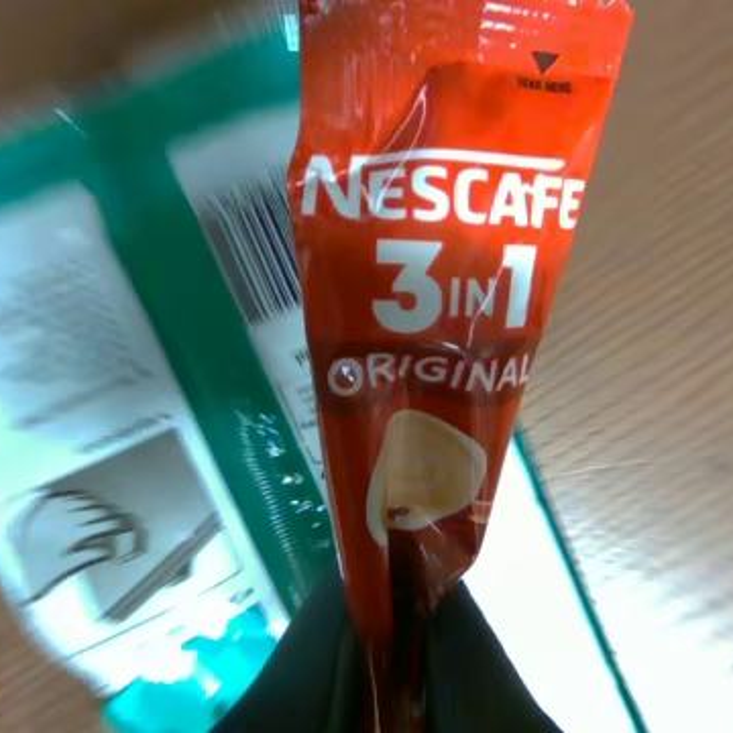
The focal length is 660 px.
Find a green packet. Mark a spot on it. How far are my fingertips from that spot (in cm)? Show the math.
Where the fingertips would meet: at (391, 601), depth ≈ 9.5 cm
Green packet: at (23, 267), depth ≈ 15.1 cm
Ahead = object depth - fingertip depth = 15.1 - 9.5 = 5.6 cm
Right of the fingertips ≈ -8.5 cm
Down from the fingertips ≈ -5.7 cm
Total distance = sqrt(ahead^2 + right^2 + down^2) = sqrt(5.6^2 + (-8.5)^2 + (-5.7)^2) = 11.7 cm
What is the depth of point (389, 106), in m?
0.066
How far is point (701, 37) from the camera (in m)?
0.174
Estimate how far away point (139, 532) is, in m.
0.156
